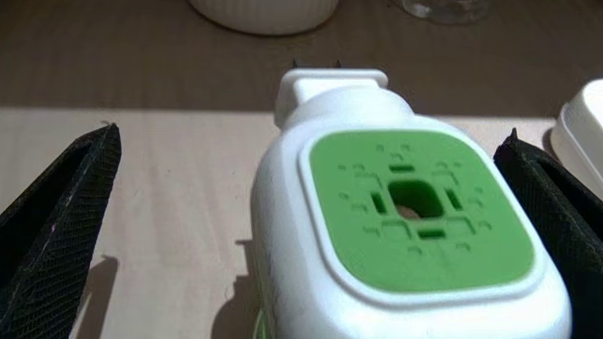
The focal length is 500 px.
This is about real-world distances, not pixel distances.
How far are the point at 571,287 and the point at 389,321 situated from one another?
1.57 inches

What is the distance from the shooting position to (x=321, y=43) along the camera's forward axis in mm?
263

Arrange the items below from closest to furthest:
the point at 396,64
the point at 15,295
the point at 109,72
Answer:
1. the point at 15,295
2. the point at 109,72
3. the point at 396,64

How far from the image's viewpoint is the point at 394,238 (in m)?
0.08

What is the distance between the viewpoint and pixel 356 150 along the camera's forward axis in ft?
0.30

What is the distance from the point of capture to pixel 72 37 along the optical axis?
0.754 feet

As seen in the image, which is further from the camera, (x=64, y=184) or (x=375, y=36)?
(x=375, y=36)

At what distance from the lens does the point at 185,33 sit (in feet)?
0.81

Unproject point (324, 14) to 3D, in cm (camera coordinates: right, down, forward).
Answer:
(1.1, -8.3, 26.8)

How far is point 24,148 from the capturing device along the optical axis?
177 mm

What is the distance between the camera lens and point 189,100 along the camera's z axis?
214mm

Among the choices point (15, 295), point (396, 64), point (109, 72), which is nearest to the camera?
point (15, 295)

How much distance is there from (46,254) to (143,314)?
74 mm

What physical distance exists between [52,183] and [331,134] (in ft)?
0.17

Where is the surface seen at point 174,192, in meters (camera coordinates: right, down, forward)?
(-0.046, 0.008, 0.177)

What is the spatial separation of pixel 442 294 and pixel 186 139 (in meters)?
0.14

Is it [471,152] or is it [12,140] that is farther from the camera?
[12,140]

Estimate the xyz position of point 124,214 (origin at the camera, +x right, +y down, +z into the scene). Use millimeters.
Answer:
(-60, 15, 167)

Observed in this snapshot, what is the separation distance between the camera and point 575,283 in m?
0.09

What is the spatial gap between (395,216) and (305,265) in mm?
17

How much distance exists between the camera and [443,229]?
0.08m

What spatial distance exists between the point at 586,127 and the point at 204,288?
16.5cm

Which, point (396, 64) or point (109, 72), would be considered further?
point (396, 64)
